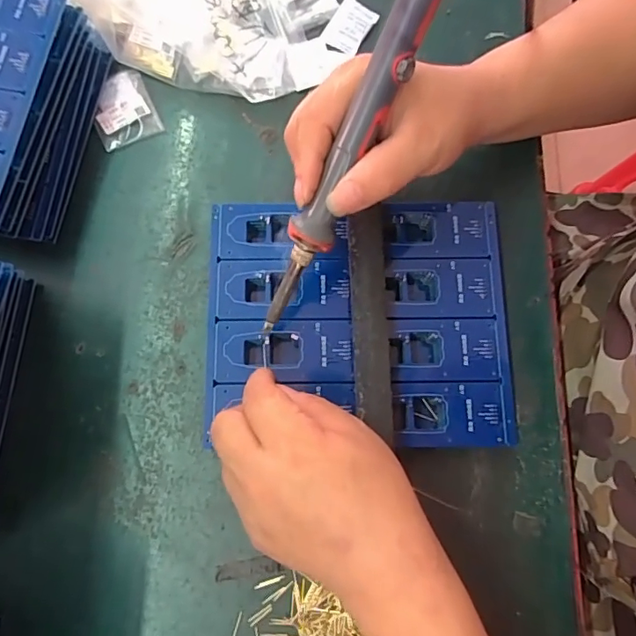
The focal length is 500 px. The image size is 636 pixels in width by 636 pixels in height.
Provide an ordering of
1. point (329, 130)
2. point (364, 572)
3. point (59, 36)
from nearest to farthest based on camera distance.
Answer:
1. point (364, 572)
2. point (329, 130)
3. point (59, 36)

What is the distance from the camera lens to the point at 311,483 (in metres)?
0.228

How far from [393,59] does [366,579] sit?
9.59 inches

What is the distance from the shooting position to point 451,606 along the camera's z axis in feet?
0.736

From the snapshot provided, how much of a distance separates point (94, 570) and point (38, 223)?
8.88 inches

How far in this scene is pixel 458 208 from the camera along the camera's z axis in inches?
13.46

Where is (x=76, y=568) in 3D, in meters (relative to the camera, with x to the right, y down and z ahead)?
(-0.149, 0.155, 0.303)

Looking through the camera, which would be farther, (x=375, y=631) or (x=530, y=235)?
(x=530, y=235)

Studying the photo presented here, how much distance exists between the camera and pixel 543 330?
342mm

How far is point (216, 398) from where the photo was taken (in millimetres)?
311

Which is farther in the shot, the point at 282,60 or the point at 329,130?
the point at 282,60

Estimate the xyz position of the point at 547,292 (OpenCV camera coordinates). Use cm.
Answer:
(16.0, -1.8, 34.8)

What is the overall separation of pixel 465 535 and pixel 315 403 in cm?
13.1

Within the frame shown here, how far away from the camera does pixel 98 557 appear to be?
0.305m

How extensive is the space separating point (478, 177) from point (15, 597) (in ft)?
1.370

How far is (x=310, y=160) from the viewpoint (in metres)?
0.261

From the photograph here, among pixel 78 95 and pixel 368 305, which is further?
pixel 78 95

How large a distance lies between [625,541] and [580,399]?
0.357 ft

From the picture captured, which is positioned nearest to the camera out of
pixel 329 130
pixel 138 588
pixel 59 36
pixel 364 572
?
pixel 364 572

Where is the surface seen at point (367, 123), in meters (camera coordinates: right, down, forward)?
(0.024, -0.096, 0.247)

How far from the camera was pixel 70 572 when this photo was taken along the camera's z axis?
0.302 meters

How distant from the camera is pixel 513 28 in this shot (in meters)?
0.393

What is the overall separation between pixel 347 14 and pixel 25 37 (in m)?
0.228
